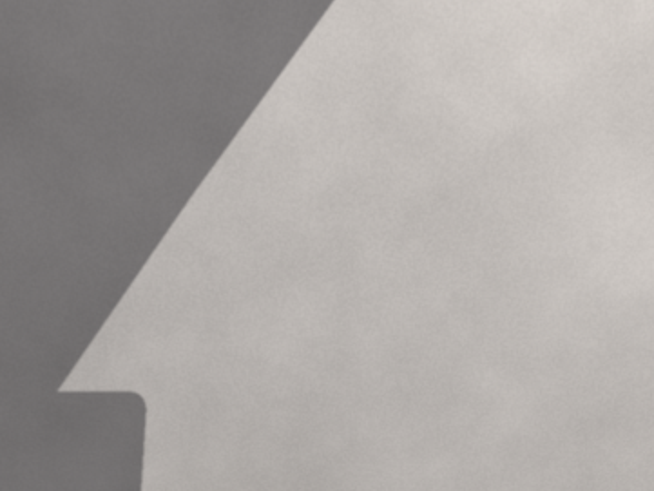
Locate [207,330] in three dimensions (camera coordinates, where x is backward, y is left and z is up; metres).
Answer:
(-0.154, 0.027, -0.019)

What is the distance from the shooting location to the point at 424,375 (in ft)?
0.52

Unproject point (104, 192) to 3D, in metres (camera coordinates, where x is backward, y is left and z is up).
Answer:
(-0.146, 0.047, 0.011)

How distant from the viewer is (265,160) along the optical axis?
0.14 m

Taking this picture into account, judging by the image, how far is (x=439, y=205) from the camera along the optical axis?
0.485 feet

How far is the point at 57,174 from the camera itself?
144 millimetres

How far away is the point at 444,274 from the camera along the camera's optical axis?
152mm

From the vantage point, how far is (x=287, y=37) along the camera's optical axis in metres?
0.14

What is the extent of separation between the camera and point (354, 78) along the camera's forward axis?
5.54 inches

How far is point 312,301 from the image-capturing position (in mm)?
153

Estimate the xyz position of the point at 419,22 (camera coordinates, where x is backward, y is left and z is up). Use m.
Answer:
(-0.138, -0.018, 0.044)

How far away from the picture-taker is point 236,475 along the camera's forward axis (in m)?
0.16
